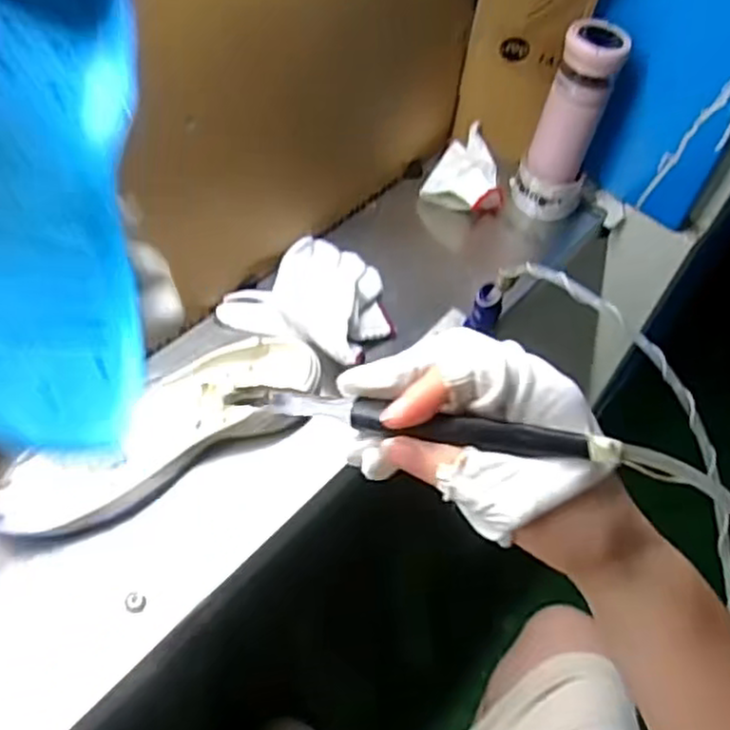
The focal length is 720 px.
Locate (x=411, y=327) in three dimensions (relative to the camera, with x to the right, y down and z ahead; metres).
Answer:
(0.052, -0.043, 0.798)

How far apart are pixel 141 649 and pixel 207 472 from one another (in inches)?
5.74

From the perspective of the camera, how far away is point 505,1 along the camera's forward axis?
77.3cm

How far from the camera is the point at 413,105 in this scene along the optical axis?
2.781 feet

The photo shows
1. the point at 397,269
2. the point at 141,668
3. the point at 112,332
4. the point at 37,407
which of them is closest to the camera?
the point at 37,407

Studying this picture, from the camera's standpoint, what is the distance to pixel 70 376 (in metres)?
0.288

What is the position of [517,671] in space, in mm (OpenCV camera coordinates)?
(146, 290, 697)

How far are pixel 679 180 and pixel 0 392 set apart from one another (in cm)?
81.4

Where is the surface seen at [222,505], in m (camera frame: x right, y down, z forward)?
(-0.120, 0.119, 0.635)

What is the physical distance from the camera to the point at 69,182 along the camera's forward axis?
1.003 feet

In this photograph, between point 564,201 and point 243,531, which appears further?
point 564,201

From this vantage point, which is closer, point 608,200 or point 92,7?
point 92,7

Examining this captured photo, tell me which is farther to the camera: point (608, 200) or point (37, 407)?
point (608, 200)

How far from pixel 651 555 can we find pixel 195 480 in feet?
1.407

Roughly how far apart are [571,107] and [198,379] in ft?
1.651

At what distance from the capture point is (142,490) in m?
0.612

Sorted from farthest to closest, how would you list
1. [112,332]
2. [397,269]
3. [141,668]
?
[397,269] → [141,668] → [112,332]

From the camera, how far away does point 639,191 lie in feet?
2.960

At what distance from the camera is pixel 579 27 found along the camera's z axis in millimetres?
756

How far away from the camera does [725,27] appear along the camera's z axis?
28.35 inches

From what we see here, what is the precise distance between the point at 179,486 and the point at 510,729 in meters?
0.350

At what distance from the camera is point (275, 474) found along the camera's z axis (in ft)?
2.132

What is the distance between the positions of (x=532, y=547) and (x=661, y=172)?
0.712 metres
